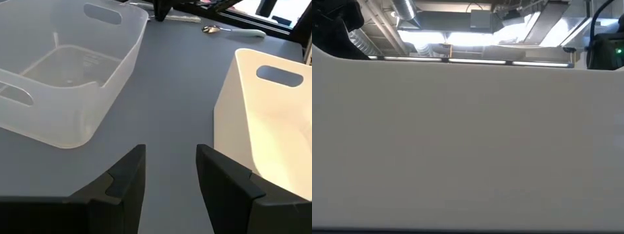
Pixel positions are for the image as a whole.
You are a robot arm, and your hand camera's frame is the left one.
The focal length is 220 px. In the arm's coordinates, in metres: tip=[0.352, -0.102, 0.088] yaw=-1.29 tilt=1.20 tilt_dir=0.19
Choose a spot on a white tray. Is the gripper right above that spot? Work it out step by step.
White tray: at (290, 126)
Going straight down, the gripper lands at: (137, 225)
Offset right in the image ≈ 0.199 m
Offset up in the image ≈ 0.137 m
Image right, in the arm's axes = (cos(yaw), sin(yaw)) = (cos(-1.29), sin(-1.29)) = (0.277, -0.961)
Image up, in the arm's axes = (-sin(yaw), cos(yaw)) = (0.961, 0.277)
Move = offset right × image right + offset up × image up = 0.199 × (0.277, -0.961) + 0.137 × (0.961, 0.277) = (0.187, -0.153) m
Goal = tip + move = (0.352, -0.102) + (0.187, -0.153) = (0.539, -0.255) m
Distance to move = √(0.187² + (-0.153)²) = 0.242 m
Lined up (within 0.02 m)? 0.242 ≥ 0.02, so no
